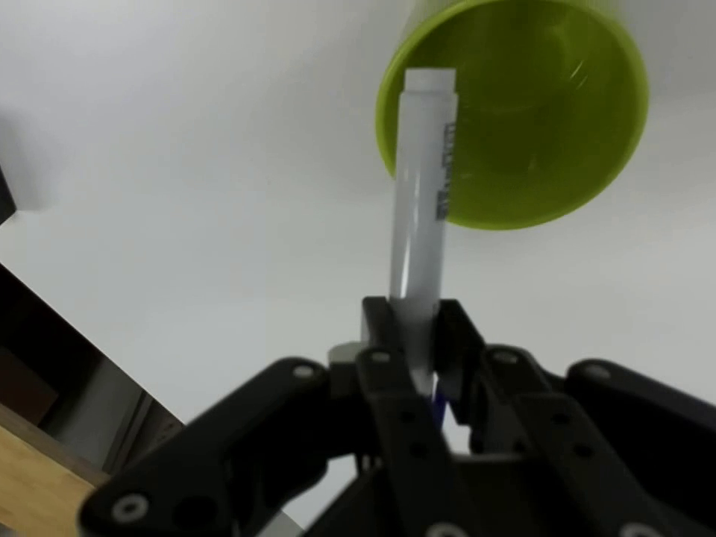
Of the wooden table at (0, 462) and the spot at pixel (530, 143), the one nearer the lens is the spot at pixel (530, 143).
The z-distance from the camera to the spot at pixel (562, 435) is 9.6 cm.
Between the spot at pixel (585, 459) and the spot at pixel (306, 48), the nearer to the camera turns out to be the spot at pixel (585, 459).
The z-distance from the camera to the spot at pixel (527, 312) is 37.4 cm.
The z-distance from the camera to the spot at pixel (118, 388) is 177.7 cm.
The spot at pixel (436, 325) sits 16.5 cm from the camera.
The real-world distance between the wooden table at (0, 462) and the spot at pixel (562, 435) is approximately 118.1 cm.
